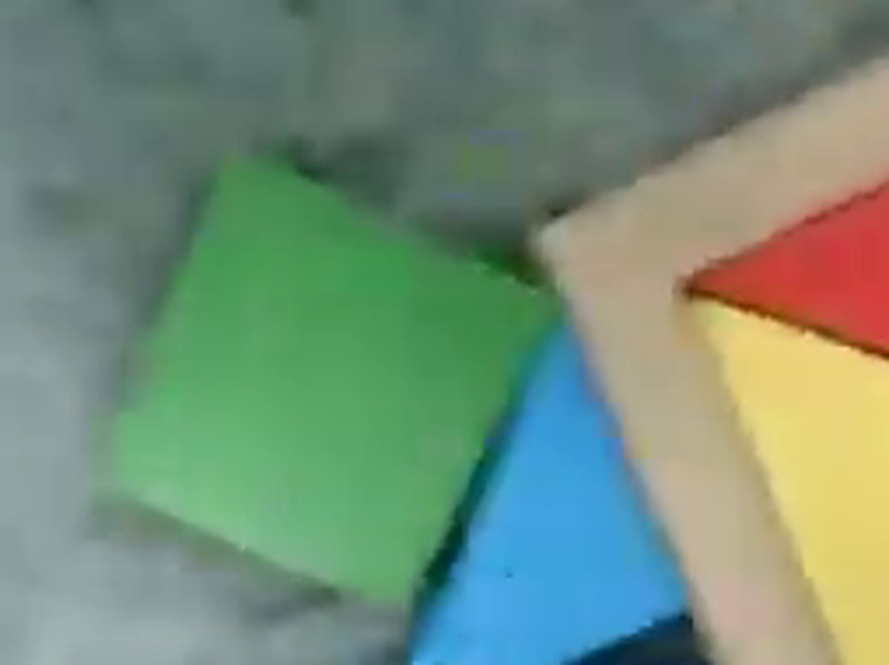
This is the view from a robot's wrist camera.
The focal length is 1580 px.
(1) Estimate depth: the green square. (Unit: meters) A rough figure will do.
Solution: 0.16
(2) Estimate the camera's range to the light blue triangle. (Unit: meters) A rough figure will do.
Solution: 0.16
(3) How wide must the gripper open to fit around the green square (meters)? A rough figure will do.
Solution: 0.03
